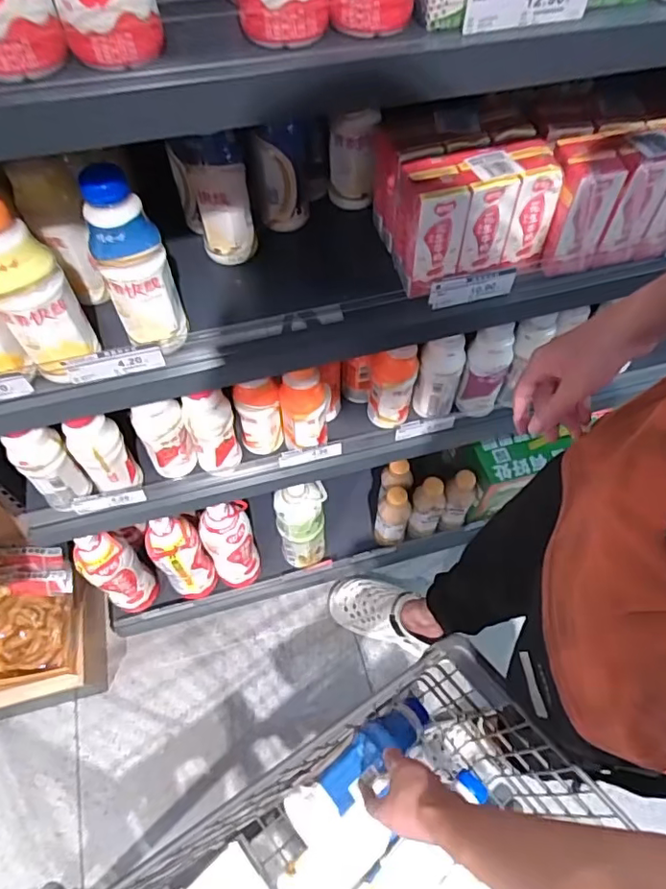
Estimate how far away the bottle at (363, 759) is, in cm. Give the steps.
Endpoints: (293, 828), (421, 704)
Real span: about 21.2 cm
Apparent span = sqrt((421 - 293)^2 + (828 - 704)^2) = 178 px
Focal length: about 550 px
Distance = focal length * real span / apparent span = 550 * 21.2 / 178 = 65.5 cm
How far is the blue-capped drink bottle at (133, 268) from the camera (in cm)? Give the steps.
Endpoints: (92, 163), (172, 351)
Real span: about 20.2 cm
Apparent span = sqrt((172 - 92)^2 + (351 - 163)^2) = 204 px
Distance = focal length * real span / apparent span = 550 * 20.2 / 204 = 54.5 cm
